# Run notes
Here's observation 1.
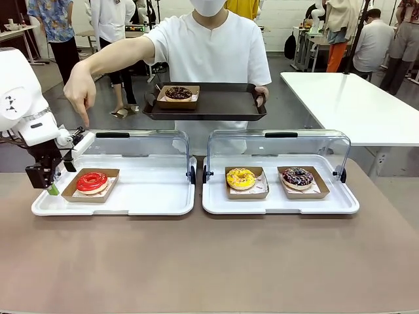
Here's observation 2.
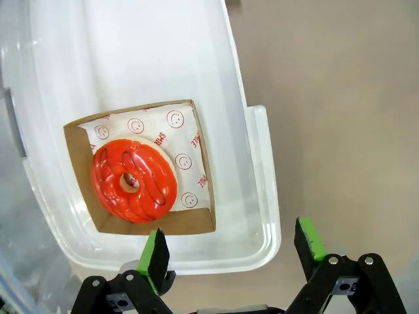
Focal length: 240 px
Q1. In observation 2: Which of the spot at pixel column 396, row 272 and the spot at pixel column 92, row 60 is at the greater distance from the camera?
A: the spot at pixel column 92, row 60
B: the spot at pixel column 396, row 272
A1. B

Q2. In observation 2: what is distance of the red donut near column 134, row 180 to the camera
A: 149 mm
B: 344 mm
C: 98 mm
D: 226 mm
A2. D

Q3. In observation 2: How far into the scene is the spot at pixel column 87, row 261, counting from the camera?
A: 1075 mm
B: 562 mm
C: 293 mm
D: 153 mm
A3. C

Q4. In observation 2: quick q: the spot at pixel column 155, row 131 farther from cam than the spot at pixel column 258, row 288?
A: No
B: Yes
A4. A

